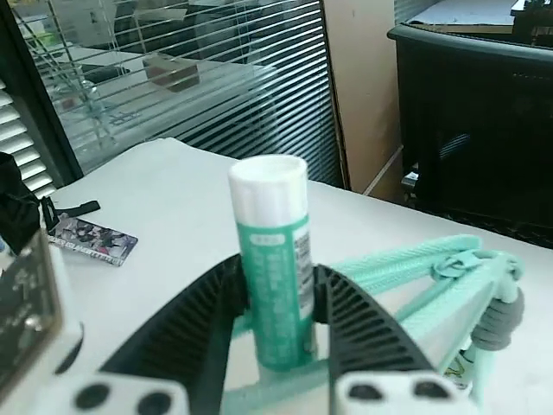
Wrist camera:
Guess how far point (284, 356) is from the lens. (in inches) Depth: 5.1 inches.
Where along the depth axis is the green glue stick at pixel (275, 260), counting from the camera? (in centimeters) 11.7 centimeters from the camera.
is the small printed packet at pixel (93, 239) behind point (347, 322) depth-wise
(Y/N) Y
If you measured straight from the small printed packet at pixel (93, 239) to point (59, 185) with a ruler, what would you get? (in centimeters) 22.5 centimeters or so.
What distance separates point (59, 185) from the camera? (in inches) Roughly 25.6 inches from the viewpoint.
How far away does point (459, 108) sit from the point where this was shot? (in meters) Depth: 0.495 meters.
